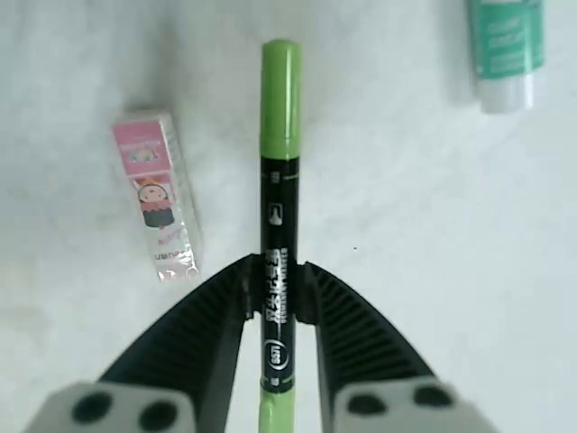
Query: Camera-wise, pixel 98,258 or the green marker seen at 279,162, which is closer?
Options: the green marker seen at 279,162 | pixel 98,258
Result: the green marker seen at 279,162
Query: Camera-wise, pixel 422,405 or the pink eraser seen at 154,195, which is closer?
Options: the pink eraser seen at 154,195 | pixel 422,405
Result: pixel 422,405
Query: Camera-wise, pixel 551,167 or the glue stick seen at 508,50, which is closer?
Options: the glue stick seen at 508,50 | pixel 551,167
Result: the glue stick seen at 508,50
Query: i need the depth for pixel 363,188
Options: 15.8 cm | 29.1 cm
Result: 15.8 cm
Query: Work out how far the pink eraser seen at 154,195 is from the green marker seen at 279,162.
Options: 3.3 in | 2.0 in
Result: 2.0 in
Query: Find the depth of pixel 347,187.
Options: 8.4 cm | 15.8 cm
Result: 15.8 cm
